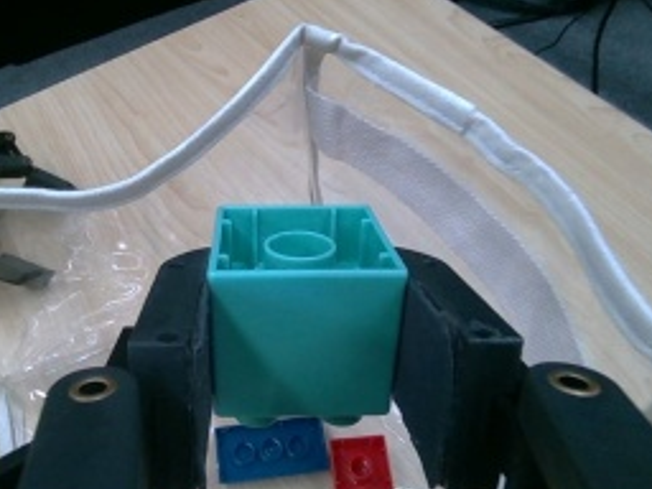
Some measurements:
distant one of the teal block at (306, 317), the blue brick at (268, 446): the blue brick
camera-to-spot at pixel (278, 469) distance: 31.4 cm
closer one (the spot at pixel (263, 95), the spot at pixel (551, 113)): the spot at pixel (263, 95)
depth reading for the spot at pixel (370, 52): 21.7 cm
